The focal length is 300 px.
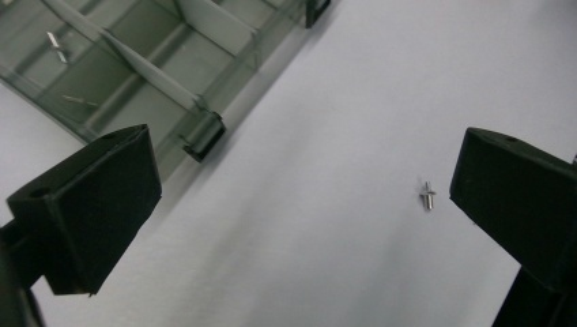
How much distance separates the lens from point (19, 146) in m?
0.178

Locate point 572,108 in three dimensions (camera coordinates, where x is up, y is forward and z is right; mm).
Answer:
(40, 213, 206)

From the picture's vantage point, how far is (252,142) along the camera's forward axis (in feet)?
0.619

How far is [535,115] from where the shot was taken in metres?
0.209

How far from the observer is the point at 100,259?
2.52 inches

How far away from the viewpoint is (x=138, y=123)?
0.186 meters

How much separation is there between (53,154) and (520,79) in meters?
0.320

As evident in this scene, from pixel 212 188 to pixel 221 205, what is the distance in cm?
1.1

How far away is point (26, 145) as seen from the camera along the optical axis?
0.178 metres

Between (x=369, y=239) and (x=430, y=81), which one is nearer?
(x=369, y=239)

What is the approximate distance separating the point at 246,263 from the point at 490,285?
0.495ft

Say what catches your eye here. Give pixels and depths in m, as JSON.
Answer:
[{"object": "small metal pin", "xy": [427, 195], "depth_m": 0.189}]

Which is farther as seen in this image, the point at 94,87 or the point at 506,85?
the point at 506,85

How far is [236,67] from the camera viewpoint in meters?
0.158

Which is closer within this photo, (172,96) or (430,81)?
(172,96)

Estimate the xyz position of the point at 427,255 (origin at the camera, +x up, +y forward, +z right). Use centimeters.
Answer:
(-5.7, 18.2, 8.6)

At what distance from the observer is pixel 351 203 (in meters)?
0.185

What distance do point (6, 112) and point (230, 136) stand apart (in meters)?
0.139
